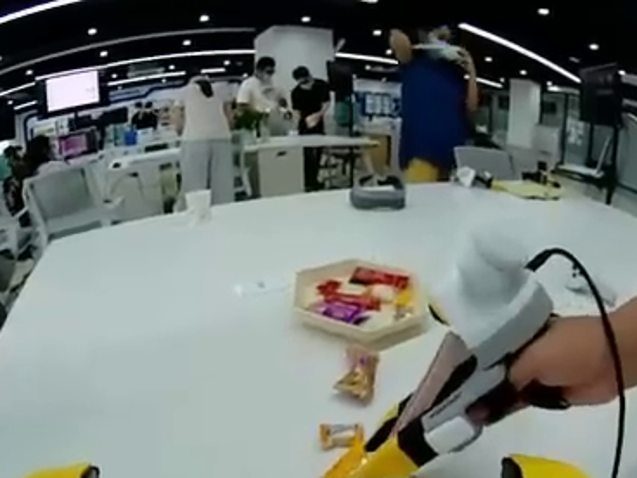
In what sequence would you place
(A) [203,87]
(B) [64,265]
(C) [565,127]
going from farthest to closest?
(C) [565,127], (A) [203,87], (B) [64,265]

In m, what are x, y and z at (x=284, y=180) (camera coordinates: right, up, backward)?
(-0.273, 0.482, -3.003)

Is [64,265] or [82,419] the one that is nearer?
[82,419]

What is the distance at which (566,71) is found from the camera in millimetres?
4699

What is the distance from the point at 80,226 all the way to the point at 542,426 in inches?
88.72

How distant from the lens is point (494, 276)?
0.20 meters

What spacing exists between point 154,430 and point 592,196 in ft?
7.48

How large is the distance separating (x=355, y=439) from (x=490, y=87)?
6541 mm

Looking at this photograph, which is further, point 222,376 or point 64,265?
point 64,265

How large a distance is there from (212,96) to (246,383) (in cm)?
216.3

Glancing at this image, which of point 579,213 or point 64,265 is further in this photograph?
point 579,213

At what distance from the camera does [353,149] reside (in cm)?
384.2

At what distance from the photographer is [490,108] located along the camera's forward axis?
5405mm

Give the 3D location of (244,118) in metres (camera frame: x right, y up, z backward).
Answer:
(-0.644, 1.106, -3.167)

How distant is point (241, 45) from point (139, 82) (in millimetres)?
1856

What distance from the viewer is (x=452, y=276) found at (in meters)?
0.23

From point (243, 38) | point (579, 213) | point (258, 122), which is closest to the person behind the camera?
point (579, 213)

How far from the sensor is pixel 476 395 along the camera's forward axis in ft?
0.66

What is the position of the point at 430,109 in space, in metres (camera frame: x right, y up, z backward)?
(0.538, 0.635, -1.647)

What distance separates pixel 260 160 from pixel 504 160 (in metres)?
1.84

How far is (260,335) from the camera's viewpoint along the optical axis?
470mm

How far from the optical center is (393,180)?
110.0 cm

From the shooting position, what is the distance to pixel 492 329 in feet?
0.66
